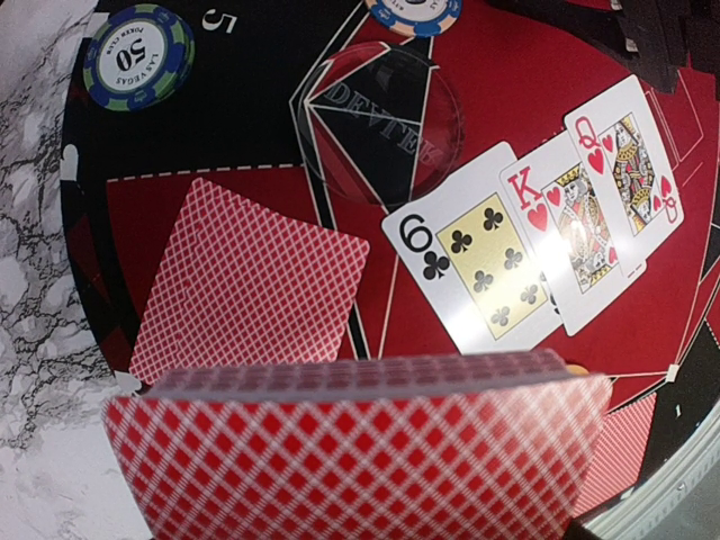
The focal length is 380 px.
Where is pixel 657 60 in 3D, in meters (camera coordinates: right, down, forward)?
(0.088, -0.066, 0.079)

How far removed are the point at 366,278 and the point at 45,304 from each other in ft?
0.470

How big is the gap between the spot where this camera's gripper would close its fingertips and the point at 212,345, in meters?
0.082

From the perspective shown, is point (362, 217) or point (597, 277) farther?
point (597, 277)

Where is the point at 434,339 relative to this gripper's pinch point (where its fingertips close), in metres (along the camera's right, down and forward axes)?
(0.027, -0.028, 0.062)

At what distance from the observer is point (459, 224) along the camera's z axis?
5.71 inches

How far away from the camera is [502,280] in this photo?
153mm

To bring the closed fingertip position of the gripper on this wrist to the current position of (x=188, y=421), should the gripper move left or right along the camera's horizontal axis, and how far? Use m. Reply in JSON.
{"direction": "left", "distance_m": 0.022}

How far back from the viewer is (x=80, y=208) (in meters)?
0.119

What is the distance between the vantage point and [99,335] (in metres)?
0.132

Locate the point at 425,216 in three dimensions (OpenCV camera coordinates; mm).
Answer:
(22, -23, 142)

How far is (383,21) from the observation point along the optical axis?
0.120 metres

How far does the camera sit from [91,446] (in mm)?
144

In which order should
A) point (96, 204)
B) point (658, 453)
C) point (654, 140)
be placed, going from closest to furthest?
point (96, 204)
point (654, 140)
point (658, 453)

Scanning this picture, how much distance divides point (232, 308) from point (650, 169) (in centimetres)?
21.2

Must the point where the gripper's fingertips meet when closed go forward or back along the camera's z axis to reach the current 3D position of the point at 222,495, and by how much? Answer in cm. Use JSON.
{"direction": "back", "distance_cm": 5.1}

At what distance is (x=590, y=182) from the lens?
0.150m

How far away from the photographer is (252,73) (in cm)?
12.0

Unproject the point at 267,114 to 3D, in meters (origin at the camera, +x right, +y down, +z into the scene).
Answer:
(-0.036, -0.059, 0.125)

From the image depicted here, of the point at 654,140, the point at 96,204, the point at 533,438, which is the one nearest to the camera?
the point at 533,438

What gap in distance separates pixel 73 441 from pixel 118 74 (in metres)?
0.172

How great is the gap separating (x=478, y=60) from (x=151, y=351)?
17.8 cm

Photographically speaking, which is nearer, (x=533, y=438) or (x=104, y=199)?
(x=533, y=438)

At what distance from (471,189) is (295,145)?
69 mm

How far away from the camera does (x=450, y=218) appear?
0.472ft

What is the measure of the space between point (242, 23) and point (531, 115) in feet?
0.398
